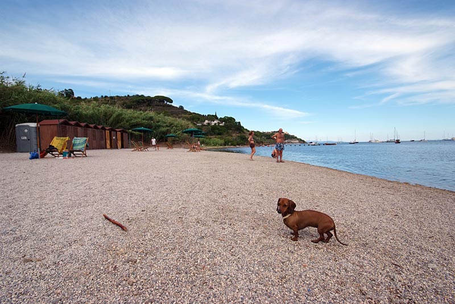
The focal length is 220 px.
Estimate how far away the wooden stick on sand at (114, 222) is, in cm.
263.1
